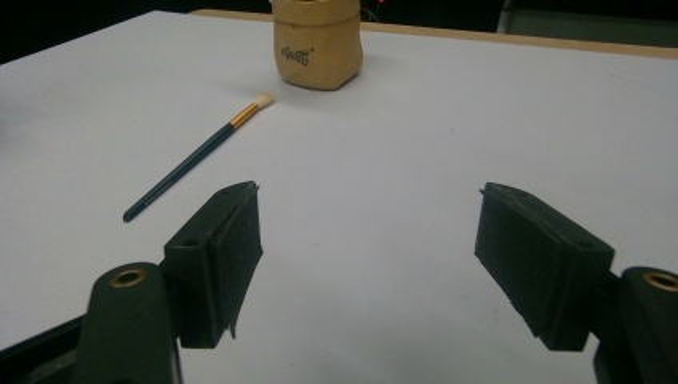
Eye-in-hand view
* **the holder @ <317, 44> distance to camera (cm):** 29.3
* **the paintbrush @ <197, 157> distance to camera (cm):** 25.4
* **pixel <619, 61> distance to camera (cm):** 32.1
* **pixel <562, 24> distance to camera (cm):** 136.1
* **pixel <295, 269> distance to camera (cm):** 17.9
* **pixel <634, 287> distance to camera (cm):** 6.0
